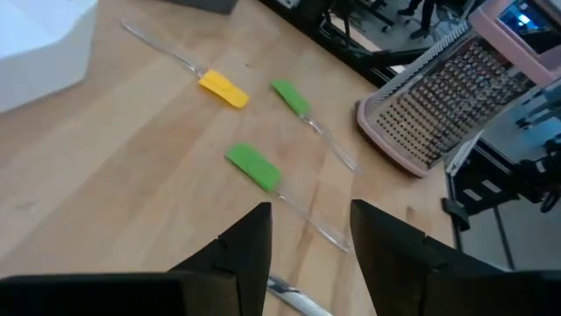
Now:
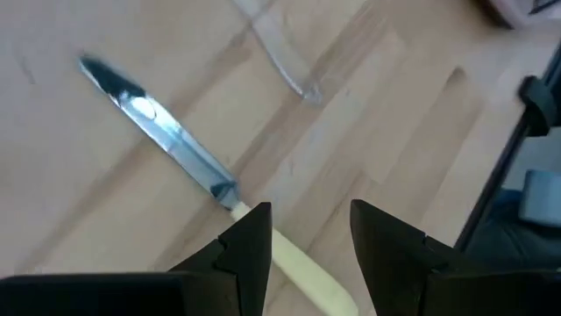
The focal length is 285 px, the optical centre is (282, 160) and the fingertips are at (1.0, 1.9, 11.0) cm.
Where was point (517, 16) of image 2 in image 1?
[420, 173]
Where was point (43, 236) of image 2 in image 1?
out of view
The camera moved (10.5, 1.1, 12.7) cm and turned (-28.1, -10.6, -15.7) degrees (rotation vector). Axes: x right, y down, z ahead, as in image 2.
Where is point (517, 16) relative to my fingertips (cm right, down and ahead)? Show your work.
Same point in image 1: (420, 173)
Lens distortion: small
Corrected for the turn = (420, 173) rotated by (28.1, 10.6, 15.7) degrees = (517, 74)
Shift in y = 74 - 16 = 58 px
Pixels from centre = 74 - 160 = -86 px
Depth = (focal length * move down - pixels from centre * move ahead) / shift = (285 * 1.1 - (-86) * 12.7) / 58 = (313.5 - (-1092.2)) / 58 = 1405.7 / 58 = 24.2 cm
Right of the camera ≈ 20.2 cm
Down from the camera ≈ -12.5 cm
From the fingertips = (right, down, depth) - fingertips = (20.2, -12.5, 24.2) - (1.0, 1.9, 11.0) = (19.2, -14.4, 13.2) cm
Between the fingers? no
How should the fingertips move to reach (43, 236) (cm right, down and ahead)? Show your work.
Same point in image 1: out of view, so can't triangulate
Depth ≈ 13.1 cm
Right of the camera ≈ -11.2 cm
Down from the camera ≈ 3.5 cm
From the fingertips = (right, down, depth) - fingertips = (-11.2, 3.5, 13.1) - (1.0, 1.9, 11.0) = (-12.2, 1.6, 2.1) cm
Between the fingers? no
